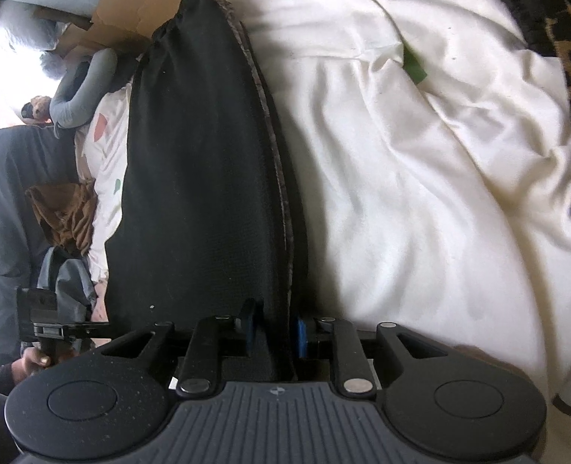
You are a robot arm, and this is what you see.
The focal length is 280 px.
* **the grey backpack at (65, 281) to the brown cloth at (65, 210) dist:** 9.6 inches
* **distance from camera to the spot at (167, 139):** 8.9 inches
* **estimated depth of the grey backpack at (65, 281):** 21.3 inches
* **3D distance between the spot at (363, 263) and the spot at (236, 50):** 6.6 inches
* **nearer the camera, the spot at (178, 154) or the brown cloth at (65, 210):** the spot at (178, 154)
